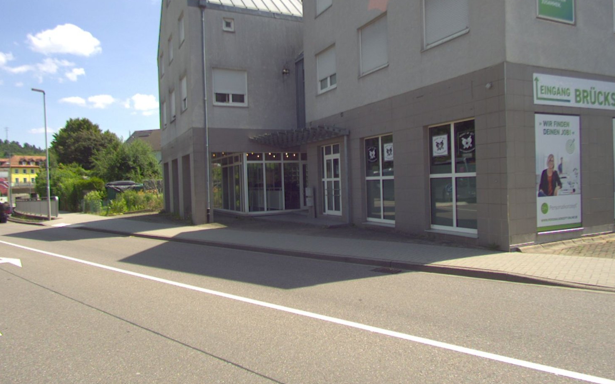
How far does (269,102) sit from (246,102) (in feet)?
3.20

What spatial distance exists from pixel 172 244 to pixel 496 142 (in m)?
9.33

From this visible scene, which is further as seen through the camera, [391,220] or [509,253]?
[391,220]

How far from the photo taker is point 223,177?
20.0m

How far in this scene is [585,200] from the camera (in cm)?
954

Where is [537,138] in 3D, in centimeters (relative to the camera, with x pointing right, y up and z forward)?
(472, 108, 883)

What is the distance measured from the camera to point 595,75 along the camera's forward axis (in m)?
9.78

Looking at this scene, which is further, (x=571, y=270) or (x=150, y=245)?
(x=150, y=245)

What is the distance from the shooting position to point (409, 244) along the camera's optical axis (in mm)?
9838

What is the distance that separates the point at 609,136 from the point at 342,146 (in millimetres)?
6987

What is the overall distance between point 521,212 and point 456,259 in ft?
6.20

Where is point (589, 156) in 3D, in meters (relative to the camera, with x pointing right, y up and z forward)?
(6.25, 0.77, 9.61)

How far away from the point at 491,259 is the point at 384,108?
5443 millimetres

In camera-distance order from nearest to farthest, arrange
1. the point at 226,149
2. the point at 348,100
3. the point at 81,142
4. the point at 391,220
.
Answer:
1. the point at 391,220
2. the point at 348,100
3. the point at 226,149
4. the point at 81,142

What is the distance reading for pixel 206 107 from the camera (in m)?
16.0

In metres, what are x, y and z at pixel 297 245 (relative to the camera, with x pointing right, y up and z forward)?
(-0.27, -1.28, 10.38)

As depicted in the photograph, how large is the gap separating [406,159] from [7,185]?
1132 inches

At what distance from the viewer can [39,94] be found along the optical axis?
968 inches

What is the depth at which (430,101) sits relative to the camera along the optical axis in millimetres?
10214

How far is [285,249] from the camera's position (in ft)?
32.7

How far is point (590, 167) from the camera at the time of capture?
9.58 metres

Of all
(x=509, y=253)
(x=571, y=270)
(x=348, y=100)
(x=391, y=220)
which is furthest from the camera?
(x=348, y=100)

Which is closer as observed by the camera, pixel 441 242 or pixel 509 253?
pixel 509 253
